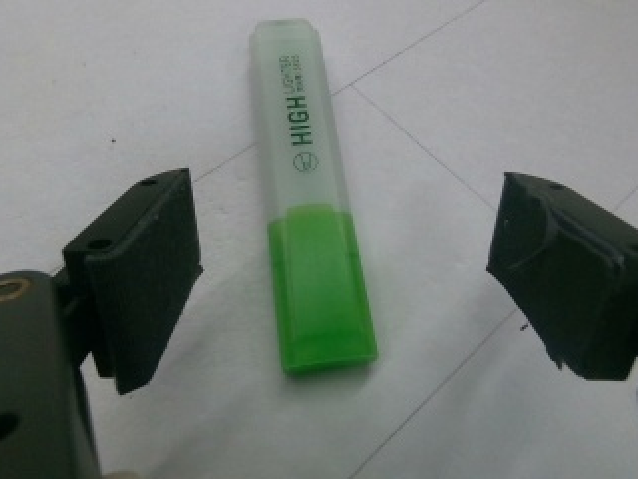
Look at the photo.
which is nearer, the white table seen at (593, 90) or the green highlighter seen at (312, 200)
The closer one is the green highlighter.
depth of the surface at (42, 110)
Its depth is about 14.8 cm.
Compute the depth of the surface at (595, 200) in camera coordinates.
The surface at (595, 200) sits about 13.9 cm away.
